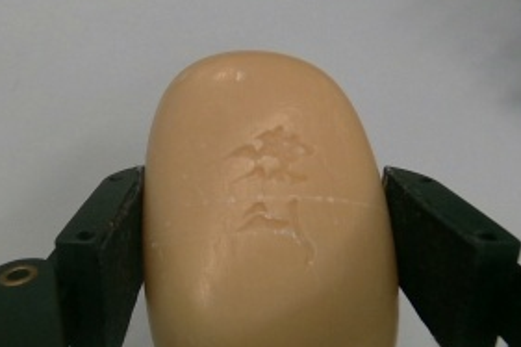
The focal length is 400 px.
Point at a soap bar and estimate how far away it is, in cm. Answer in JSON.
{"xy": [269, 269], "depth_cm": 7.5}
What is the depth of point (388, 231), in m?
0.09
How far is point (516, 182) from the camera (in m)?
0.21
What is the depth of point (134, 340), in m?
0.16
